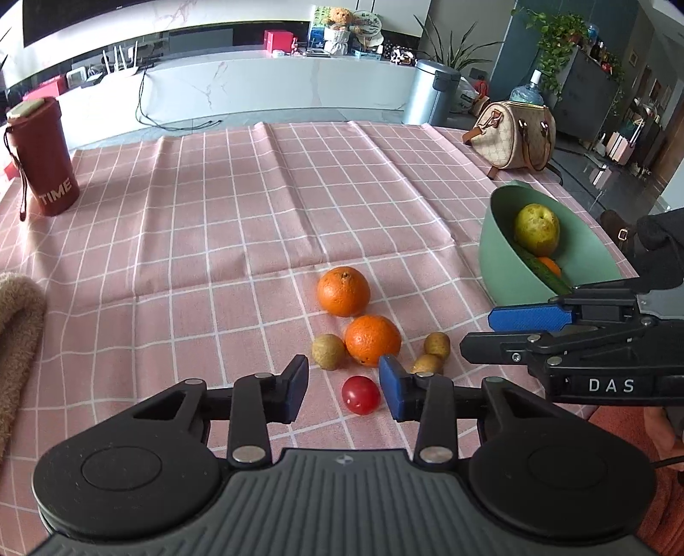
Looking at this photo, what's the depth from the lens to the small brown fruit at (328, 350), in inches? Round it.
9 in
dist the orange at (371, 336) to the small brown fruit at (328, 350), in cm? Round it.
3 cm
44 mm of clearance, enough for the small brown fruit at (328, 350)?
yep
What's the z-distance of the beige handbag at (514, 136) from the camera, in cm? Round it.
48 cm
